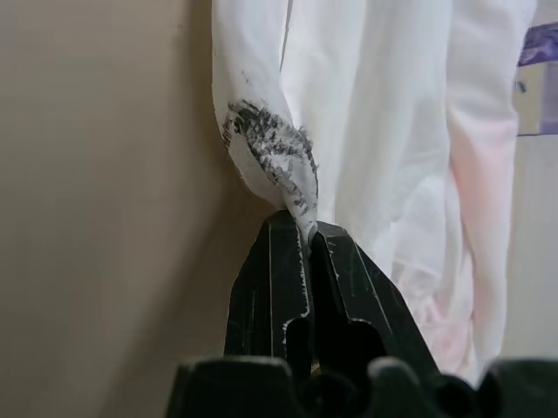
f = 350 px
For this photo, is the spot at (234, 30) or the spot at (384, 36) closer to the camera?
the spot at (234, 30)
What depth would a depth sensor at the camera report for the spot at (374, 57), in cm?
~12.2 centimetres
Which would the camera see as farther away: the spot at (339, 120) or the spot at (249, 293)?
the spot at (339, 120)
